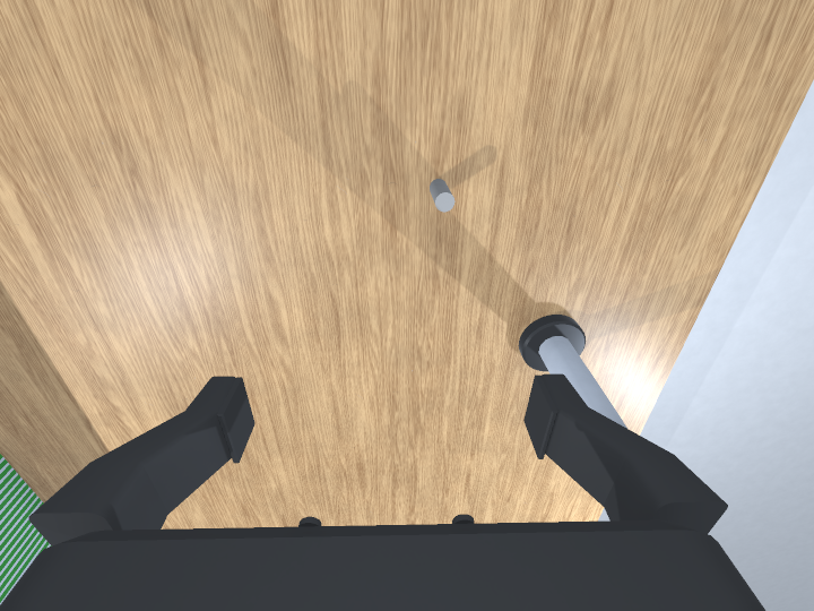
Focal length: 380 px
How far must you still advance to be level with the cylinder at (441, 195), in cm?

27.4 cm

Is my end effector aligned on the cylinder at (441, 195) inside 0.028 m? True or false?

false

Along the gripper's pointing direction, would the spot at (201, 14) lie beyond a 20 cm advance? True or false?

true

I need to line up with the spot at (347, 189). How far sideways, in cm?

5.2 cm left

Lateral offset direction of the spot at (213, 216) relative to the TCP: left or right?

left

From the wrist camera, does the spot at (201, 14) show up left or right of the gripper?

left

